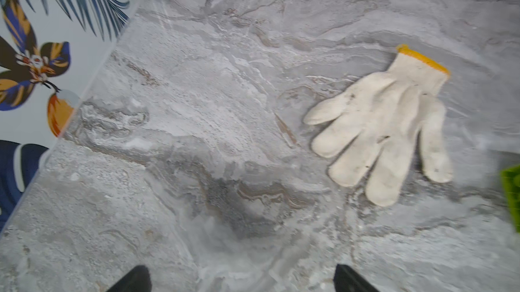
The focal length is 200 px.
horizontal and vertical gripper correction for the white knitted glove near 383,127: right by 0.17m, up by 0.02m
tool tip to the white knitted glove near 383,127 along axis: 0.17m
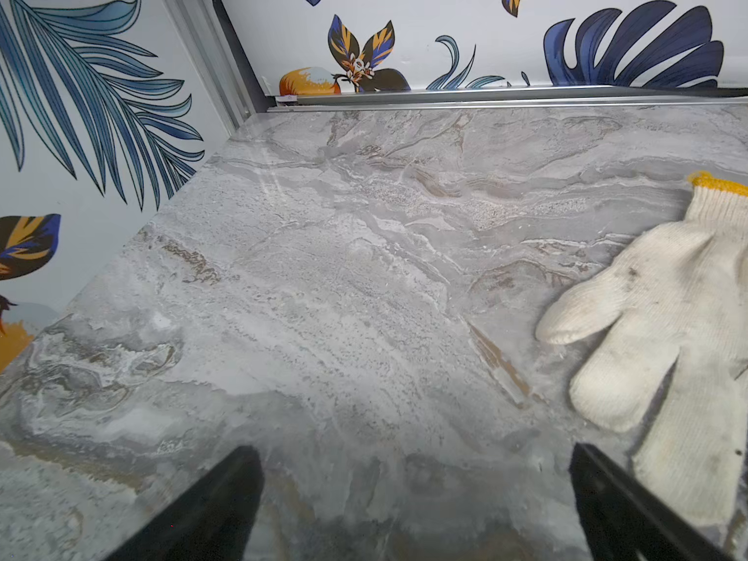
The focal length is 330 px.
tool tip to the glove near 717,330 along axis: 0.07m
